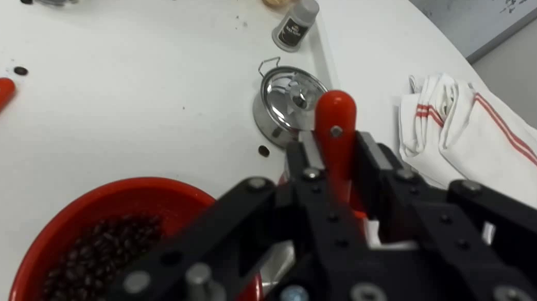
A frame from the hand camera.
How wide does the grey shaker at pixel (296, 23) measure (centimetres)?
roughly 3.7 centimetres

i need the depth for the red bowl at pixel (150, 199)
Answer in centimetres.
roughly 29.6 centimetres

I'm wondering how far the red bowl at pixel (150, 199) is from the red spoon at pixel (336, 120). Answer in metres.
roughly 0.190 metres

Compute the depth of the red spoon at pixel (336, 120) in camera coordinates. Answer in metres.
roughly 0.162 metres

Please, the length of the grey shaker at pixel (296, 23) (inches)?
roughly 3.1 inches

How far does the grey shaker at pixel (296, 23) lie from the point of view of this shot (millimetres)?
roughly 490 millimetres

